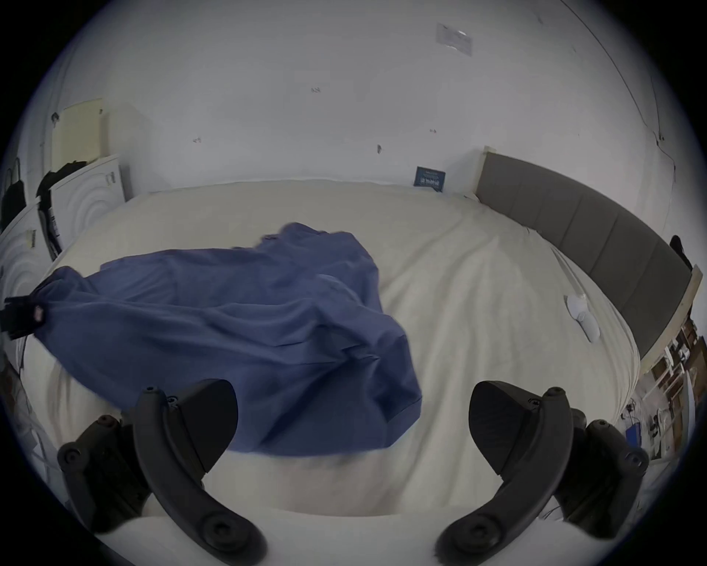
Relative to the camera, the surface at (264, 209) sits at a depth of 518 millimeters.
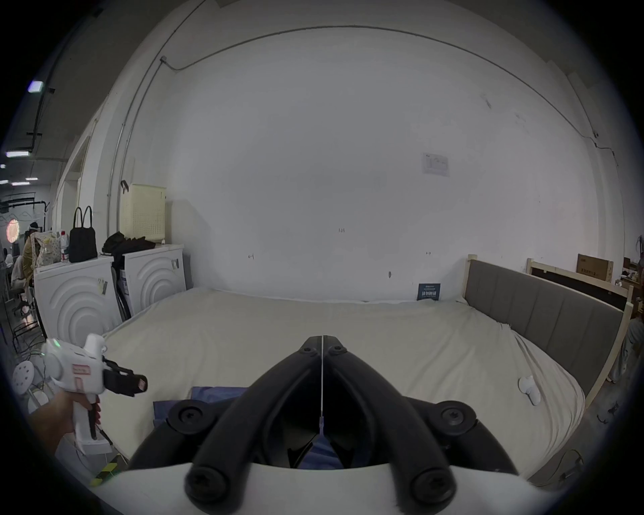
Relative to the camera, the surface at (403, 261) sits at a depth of 1220 millimeters.
